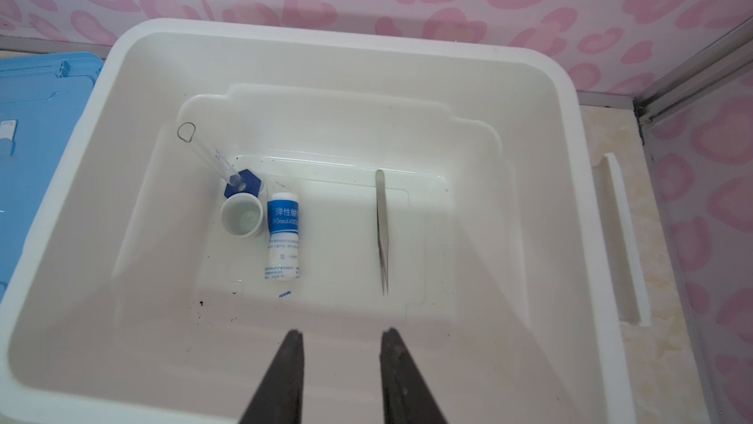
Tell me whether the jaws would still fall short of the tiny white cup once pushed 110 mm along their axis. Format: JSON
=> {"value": true}
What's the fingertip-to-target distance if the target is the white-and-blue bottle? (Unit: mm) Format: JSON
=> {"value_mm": 221}
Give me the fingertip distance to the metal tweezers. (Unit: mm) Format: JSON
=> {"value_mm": 251}
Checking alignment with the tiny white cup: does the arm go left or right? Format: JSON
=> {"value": "left"}
